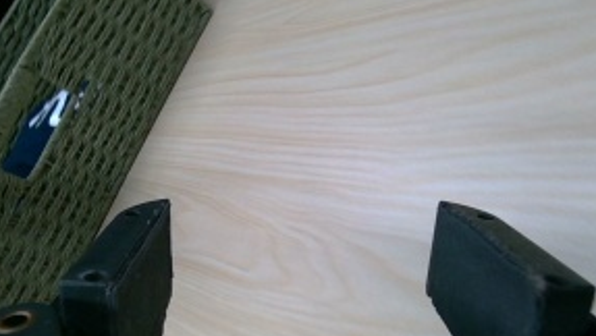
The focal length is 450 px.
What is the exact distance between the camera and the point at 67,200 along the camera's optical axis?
14.43 inches

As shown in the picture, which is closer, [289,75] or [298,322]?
[298,322]

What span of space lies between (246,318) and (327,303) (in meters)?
0.052

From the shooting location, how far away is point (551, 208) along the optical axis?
7.04 inches

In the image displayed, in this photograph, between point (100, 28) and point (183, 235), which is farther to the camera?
point (100, 28)

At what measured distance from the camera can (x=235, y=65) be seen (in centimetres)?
37.6

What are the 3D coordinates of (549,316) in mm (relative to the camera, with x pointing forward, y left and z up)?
(69, -37, -22)

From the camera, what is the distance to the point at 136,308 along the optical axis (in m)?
0.074

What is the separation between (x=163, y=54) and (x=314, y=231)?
0.264 meters

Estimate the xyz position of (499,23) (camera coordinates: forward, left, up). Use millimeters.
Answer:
(235, -98, 70)

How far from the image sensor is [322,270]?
8.91 inches

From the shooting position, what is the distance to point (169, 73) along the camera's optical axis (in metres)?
0.426

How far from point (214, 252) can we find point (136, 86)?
0.660 ft

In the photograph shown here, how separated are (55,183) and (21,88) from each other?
8.0 cm

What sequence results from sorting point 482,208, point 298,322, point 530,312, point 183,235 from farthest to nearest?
point 183,235 → point 298,322 → point 482,208 → point 530,312

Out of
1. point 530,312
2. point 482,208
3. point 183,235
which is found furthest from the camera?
point 183,235

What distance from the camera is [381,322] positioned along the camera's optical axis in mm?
195

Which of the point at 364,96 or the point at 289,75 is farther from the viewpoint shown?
the point at 289,75

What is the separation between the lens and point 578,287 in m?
0.068

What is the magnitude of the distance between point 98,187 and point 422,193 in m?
0.290

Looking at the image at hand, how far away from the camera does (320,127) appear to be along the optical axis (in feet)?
0.910

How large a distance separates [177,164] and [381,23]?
185 millimetres

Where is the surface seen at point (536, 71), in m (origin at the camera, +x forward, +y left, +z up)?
(0.210, -0.104, 0.042)
